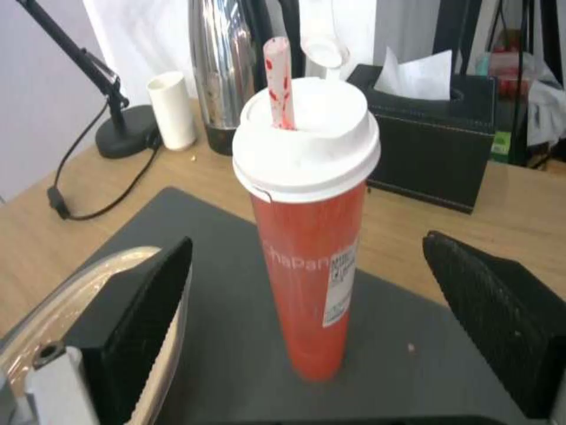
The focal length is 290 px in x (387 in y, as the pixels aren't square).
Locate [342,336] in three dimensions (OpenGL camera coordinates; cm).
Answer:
(4.9, -7.9, -24.3)

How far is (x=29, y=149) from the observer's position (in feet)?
2.70

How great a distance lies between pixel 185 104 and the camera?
1.764 feet

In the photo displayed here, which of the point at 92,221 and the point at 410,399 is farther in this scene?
the point at 92,221

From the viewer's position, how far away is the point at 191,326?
320mm

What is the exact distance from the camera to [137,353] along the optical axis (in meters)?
0.09

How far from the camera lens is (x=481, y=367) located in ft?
0.84

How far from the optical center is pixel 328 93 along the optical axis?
0.559 feet

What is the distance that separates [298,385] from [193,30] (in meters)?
0.43

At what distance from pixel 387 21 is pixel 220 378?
487 mm

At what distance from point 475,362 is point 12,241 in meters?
0.65

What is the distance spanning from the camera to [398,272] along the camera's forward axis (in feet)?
1.09

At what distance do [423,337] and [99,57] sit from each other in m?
1.04

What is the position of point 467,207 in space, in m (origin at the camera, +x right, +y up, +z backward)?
(0.238, 0.006, -0.371)

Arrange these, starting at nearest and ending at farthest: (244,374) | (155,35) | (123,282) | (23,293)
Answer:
(123,282) < (244,374) < (23,293) < (155,35)

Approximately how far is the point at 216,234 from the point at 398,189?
26.6 cm

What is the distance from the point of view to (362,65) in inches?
18.70

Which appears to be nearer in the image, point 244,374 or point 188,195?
point 244,374

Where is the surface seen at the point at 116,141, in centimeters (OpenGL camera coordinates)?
(-34.9, 11.2, -58.6)

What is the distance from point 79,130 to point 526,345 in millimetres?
1110

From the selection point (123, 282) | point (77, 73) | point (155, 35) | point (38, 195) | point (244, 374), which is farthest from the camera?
point (77, 73)

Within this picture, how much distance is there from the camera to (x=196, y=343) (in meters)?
0.31

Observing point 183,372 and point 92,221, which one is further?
point 92,221
